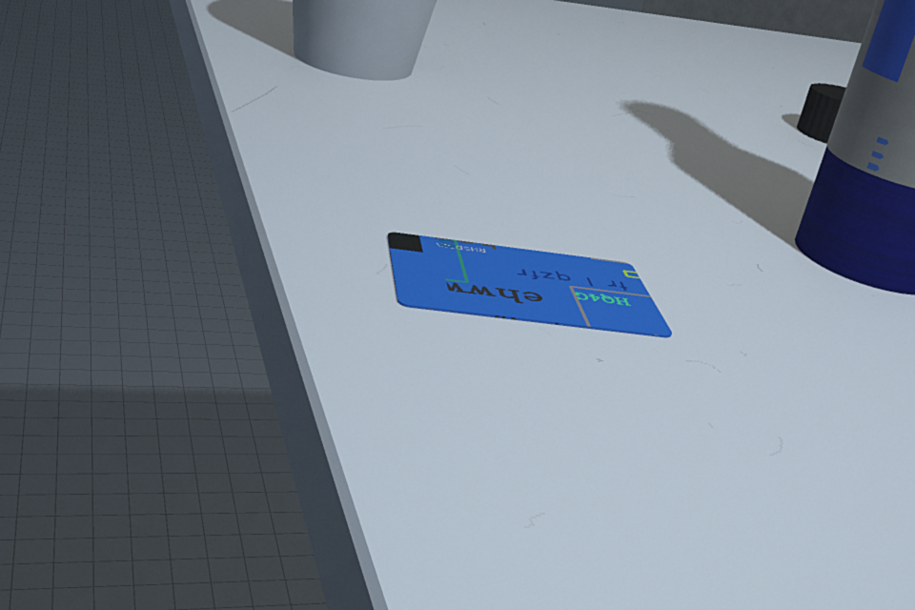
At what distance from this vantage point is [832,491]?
0.292m

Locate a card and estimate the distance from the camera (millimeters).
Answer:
(521, 285), 368 millimeters

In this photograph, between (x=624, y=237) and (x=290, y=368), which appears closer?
(x=290, y=368)

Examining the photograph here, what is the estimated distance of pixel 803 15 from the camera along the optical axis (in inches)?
195.31

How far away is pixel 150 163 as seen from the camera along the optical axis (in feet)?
9.474

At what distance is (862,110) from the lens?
41.9 cm

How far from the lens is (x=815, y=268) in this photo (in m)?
0.436

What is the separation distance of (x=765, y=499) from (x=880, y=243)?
0.577 feet

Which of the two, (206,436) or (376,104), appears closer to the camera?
(376,104)

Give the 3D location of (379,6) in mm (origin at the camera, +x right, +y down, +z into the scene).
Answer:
(-36, -137, 531)

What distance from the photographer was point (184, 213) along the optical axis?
2.650 meters

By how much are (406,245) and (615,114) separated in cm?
23.6

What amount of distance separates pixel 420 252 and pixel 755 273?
12.7 cm

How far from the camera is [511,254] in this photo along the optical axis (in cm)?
39.0

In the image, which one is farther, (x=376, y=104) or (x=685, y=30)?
(x=685, y=30)

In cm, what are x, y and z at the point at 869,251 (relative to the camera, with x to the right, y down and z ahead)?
(15.1, -2.0, 42.6)

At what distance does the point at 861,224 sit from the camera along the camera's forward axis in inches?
16.72

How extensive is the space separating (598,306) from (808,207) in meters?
0.131
